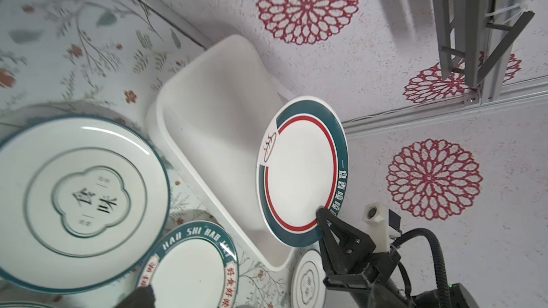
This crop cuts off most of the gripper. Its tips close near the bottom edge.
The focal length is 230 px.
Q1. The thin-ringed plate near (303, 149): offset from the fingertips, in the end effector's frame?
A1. It's 0.049 m to the right, 0.021 m down and 0.199 m forward.

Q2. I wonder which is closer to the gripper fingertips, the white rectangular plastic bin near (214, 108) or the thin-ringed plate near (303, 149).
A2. Should be the thin-ringed plate.

